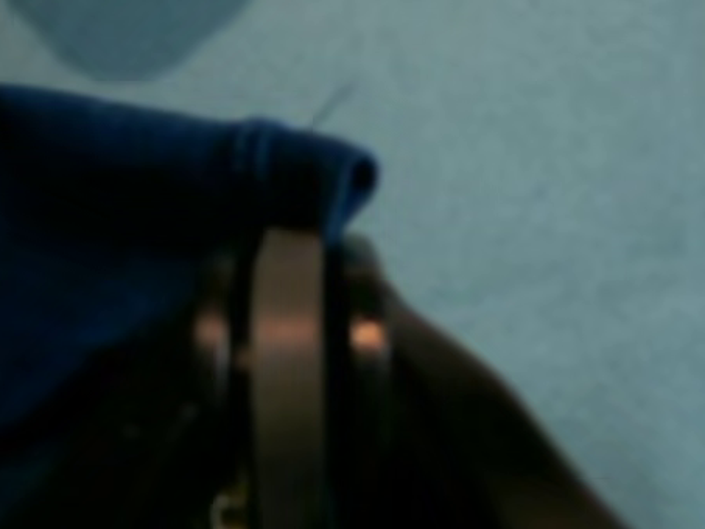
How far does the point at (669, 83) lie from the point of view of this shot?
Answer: 7.8 inches
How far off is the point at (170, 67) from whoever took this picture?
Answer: 7.5 inches
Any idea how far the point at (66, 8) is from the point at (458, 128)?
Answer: 3.6 inches
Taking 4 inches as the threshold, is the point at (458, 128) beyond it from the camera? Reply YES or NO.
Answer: YES
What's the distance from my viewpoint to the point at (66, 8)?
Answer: 7.6 inches
